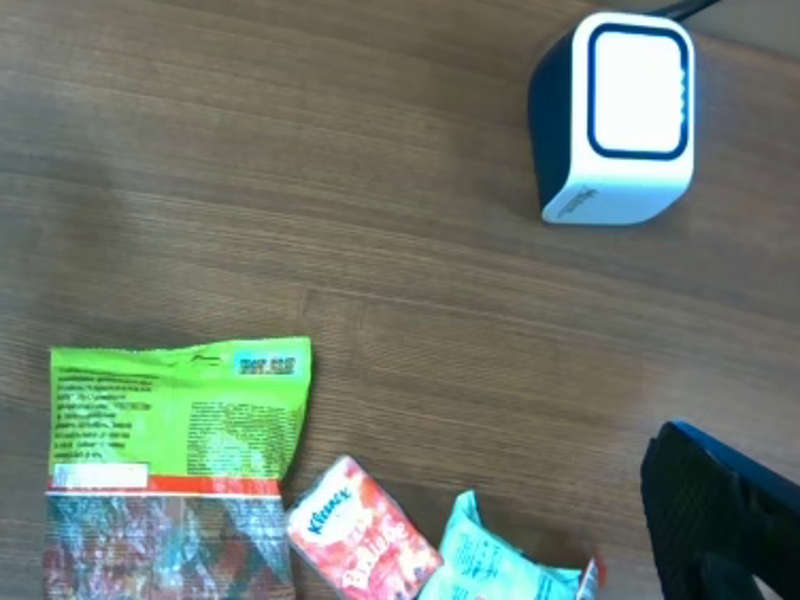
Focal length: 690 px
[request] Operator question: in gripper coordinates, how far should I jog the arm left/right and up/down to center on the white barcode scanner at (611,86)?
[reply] 19.2 centimeters to the right / 4.3 centimeters down
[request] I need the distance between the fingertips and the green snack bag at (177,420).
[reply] 28.5 centimeters
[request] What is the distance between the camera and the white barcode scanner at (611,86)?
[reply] 42.9 centimeters
